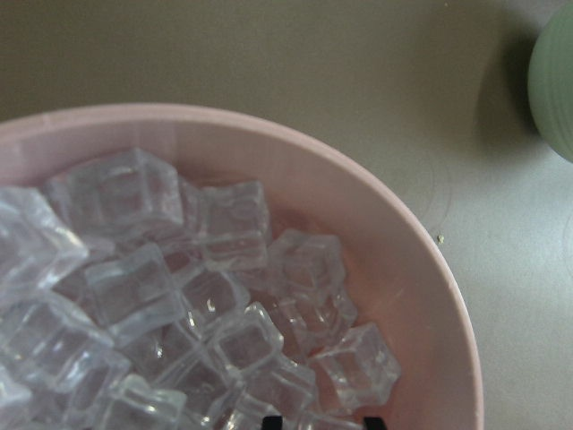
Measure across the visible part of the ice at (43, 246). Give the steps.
Actual size ≈ 2.4 cm
Edges: (43, 197), (43, 288)
Size in pixels = 288 - 197 = 91 px
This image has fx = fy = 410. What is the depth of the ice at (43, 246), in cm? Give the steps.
Depth = focal length × actual size / size in pixels = 410 × 2.4 / 91 = 10.8 cm
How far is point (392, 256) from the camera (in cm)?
14.2
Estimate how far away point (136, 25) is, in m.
0.181
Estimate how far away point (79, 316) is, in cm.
12.5
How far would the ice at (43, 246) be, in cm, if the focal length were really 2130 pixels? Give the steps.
Depth = focal length × actual size / size in pixels = 2130 × 2.4 / 91 = 56.2 cm
